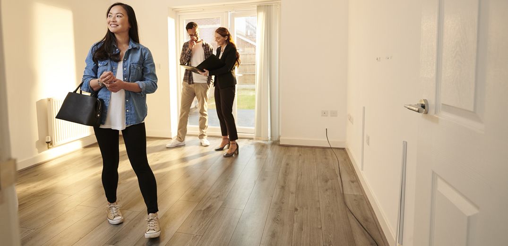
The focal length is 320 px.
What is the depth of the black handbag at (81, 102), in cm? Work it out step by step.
Endpoints: (55, 116), (101, 116)
True size: about 25.9 cm
Size in pixels = 101 - 55 = 46 px
Distance from the camera = focal length * true size / size in pixels = 320 * 25.9 / 46 = 180.2 cm
